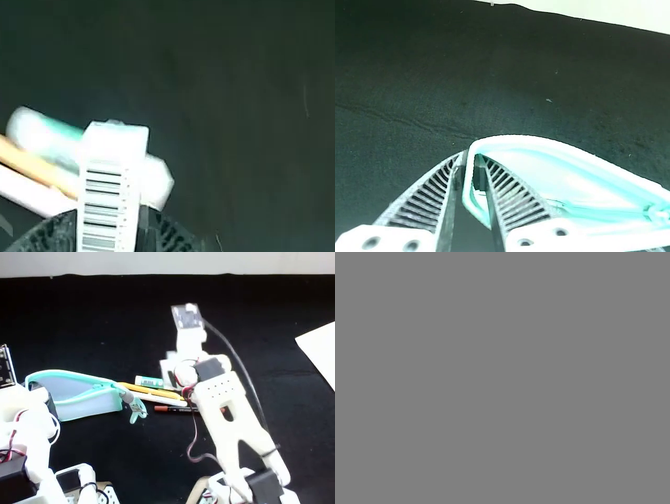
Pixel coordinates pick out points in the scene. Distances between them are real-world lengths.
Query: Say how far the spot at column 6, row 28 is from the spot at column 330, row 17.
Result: 20.0 cm
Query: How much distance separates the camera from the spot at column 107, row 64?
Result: 26.1 cm
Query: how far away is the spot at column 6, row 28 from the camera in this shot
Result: 26.5 cm
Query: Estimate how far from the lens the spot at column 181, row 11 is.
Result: 26.4 cm
